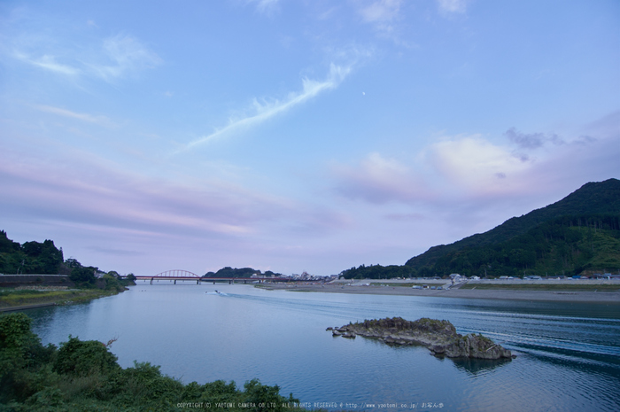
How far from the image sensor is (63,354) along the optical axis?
19203mm

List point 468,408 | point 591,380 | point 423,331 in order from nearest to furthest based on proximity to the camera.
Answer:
point 468,408
point 591,380
point 423,331

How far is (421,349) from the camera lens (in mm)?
37938

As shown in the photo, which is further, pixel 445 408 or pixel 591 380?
pixel 591 380

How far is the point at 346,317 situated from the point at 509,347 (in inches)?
1231

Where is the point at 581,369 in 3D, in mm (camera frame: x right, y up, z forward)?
(24840, -14912, 29422)

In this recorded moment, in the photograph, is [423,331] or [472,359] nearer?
[472,359]

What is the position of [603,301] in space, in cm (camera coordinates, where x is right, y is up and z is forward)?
(6809, -2218, 7456)

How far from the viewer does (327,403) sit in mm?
22578

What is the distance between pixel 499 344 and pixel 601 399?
15.0 metres

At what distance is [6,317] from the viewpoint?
15.6m

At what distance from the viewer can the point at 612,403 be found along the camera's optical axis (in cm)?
2225

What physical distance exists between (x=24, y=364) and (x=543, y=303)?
97.7 meters

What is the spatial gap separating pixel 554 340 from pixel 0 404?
5002cm

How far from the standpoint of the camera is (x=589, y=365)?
99.1 ft

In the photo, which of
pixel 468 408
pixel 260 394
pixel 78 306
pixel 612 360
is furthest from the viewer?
pixel 78 306

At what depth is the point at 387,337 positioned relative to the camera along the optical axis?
42.4 metres

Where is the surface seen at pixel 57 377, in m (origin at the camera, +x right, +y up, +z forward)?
(-11.85, -8.01, 15.07)

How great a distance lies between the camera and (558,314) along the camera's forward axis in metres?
60.3

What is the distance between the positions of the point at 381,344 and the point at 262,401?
30.2 m

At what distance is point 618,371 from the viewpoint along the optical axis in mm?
28328

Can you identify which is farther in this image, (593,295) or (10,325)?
(593,295)

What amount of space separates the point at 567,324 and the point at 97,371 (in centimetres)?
6013
